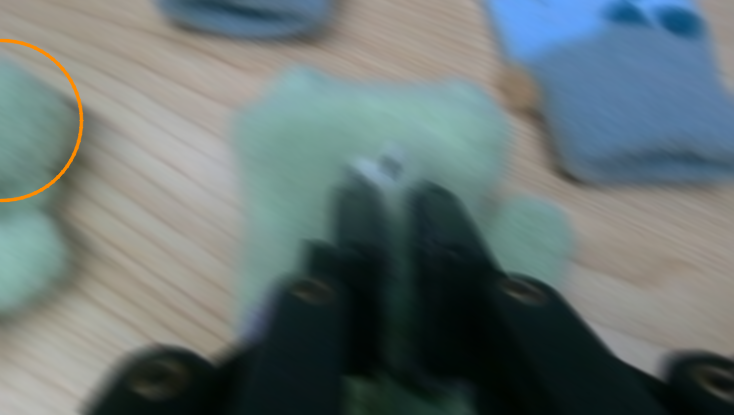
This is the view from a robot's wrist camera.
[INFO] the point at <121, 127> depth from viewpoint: 0.131 meters
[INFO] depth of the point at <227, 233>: 0.118 meters
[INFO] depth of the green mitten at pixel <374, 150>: 0.087 meters
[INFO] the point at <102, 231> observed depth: 0.115 meters
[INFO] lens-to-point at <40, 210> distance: 0.107 meters
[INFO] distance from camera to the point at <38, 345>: 0.101 meters
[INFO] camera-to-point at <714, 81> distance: 0.141 meters
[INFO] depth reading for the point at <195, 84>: 0.142 meters
